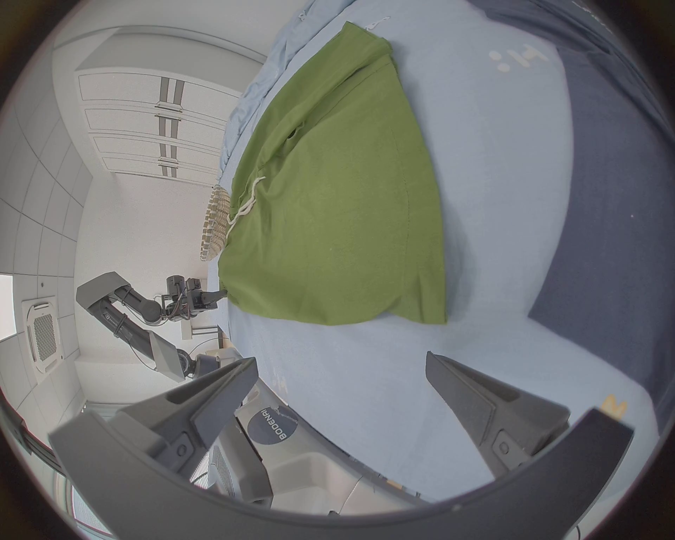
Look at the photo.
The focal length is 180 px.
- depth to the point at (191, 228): 105.1 inches
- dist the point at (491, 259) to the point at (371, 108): 6.0 inches
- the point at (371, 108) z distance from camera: 4.9 inches
